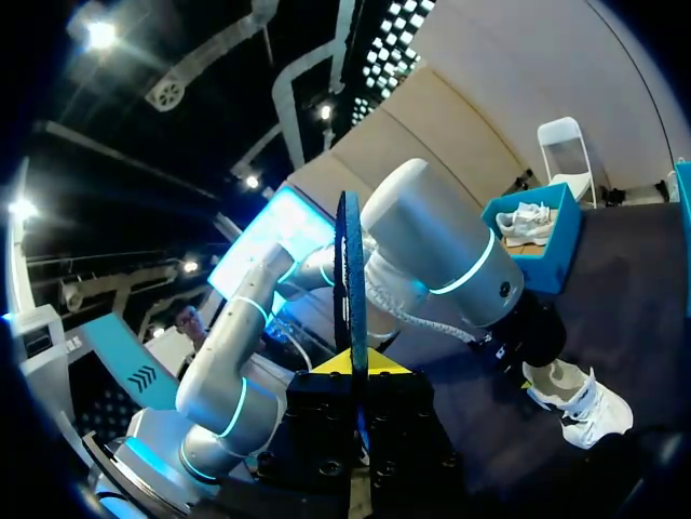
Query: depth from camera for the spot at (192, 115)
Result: 223.3 cm, roughly.
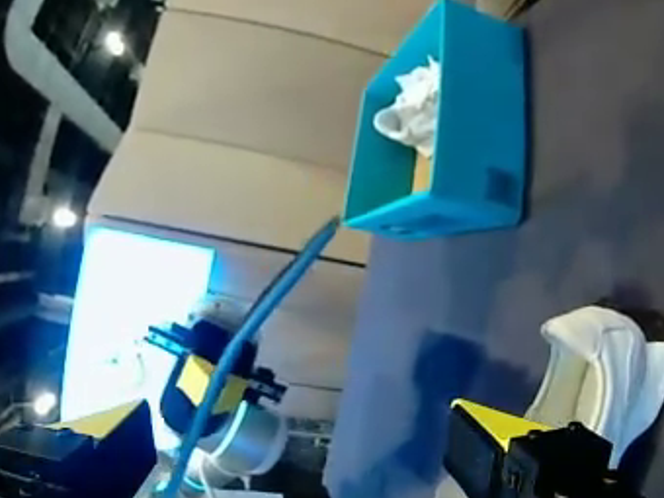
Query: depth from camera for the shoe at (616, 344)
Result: 23.9 cm, roughly.
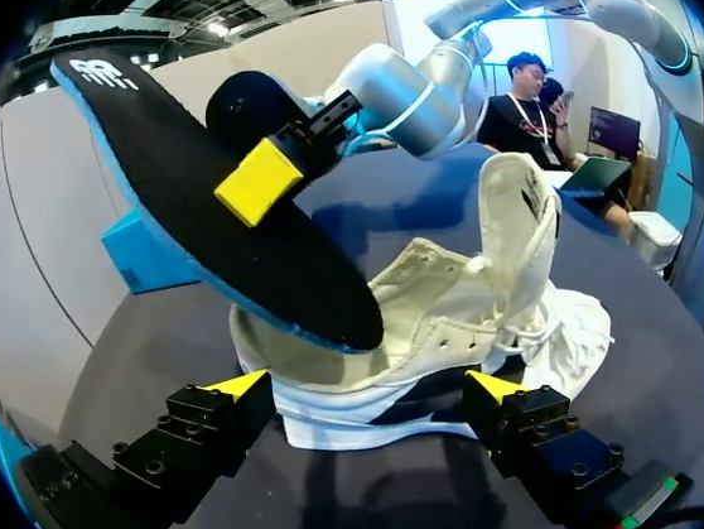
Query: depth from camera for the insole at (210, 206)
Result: 8.5 cm, roughly.
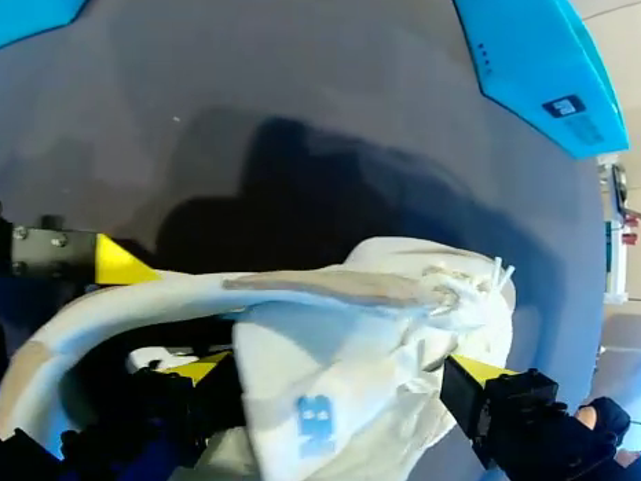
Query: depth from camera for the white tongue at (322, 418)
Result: 7.2 cm, roughly.
